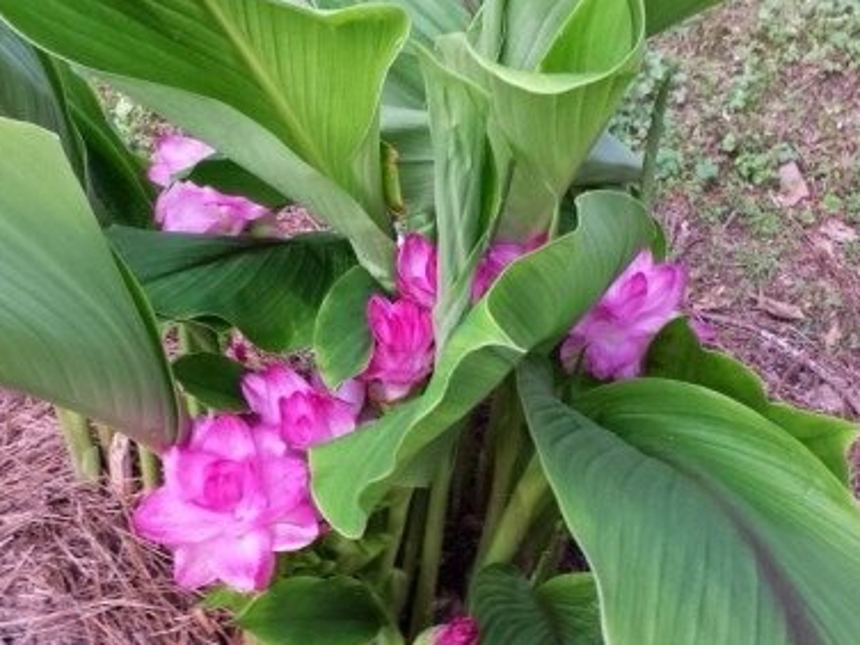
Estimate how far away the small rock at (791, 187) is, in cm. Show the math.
Endpoints: (793, 161), (793, 206)
Physical span ≈ 6.4 cm
Span in the image = 206 − 161 = 45 px
Focal length ≈ 1360 px
Distance = focal length × physical span ÷ span in the image = 1360 × 6.4 ÷ 45 = 193.4 cm
